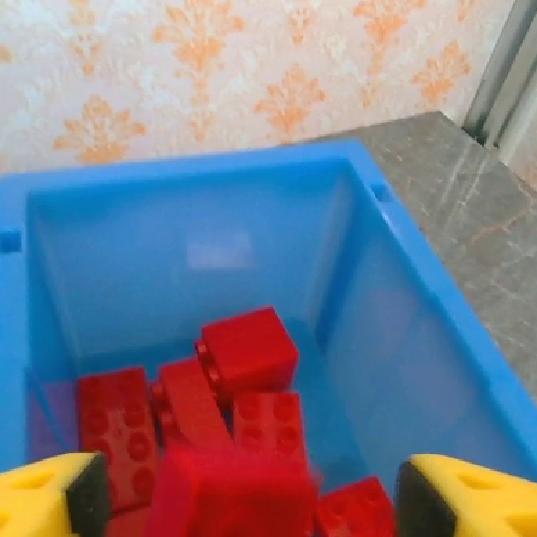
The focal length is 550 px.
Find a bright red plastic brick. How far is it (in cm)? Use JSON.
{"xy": [356, 533], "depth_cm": 21.6}
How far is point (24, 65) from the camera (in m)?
0.307
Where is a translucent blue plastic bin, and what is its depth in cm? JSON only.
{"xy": [122, 256], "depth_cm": 23.4}
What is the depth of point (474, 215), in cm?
38.9
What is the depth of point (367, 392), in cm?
24.2
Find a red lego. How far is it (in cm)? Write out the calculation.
Position in the image: (245, 352)
Opposite edges: (205, 368), (292, 343)
Size in the image = √((292 − 205)² + (368 − 343)²) = 91 px
Real size ≈ 4.2 cm
Distance from the camera = focal length × real size / size in the image = 550 × 4.2 / 91 = 25.4 cm
